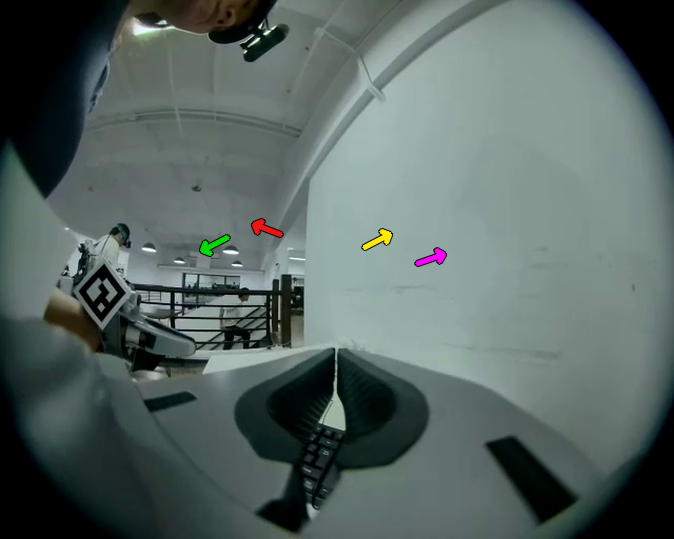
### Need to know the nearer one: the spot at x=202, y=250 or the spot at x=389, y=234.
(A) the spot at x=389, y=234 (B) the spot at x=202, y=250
A

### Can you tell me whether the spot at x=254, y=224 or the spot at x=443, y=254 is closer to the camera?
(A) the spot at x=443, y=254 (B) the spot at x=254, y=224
A

